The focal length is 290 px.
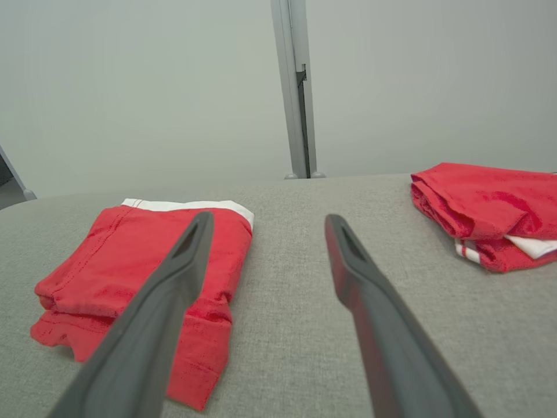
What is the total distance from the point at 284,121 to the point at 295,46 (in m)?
0.16

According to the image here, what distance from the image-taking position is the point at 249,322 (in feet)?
0.73

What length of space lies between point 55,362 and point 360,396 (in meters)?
0.23

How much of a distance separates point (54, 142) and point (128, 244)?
2.826ft

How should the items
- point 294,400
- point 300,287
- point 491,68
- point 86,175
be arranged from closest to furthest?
point 294,400 → point 300,287 → point 491,68 → point 86,175

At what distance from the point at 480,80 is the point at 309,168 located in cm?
40.5

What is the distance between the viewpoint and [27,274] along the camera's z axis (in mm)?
313

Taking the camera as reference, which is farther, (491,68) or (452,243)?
(491,68)

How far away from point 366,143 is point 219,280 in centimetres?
57.1

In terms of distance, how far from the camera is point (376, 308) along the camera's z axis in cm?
6.9

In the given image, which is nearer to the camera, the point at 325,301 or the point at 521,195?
the point at 325,301

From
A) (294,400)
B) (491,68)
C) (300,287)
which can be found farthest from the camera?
(491,68)

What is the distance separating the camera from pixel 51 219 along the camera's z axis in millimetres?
441

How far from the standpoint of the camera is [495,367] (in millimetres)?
173

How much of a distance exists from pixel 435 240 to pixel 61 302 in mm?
315

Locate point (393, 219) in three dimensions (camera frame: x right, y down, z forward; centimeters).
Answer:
(12.6, 1.1, 31.4)

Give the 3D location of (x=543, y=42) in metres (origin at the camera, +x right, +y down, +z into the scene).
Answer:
(0.499, -0.313, 0.514)

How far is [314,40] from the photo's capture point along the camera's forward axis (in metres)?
0.59

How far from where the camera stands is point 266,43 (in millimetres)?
603

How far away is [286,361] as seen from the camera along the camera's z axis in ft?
0.64

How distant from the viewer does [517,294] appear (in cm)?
21.4

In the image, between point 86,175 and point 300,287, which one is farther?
point 86,175

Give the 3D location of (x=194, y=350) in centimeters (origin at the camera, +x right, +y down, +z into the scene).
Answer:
(-5.4, 9.2, 18.3)
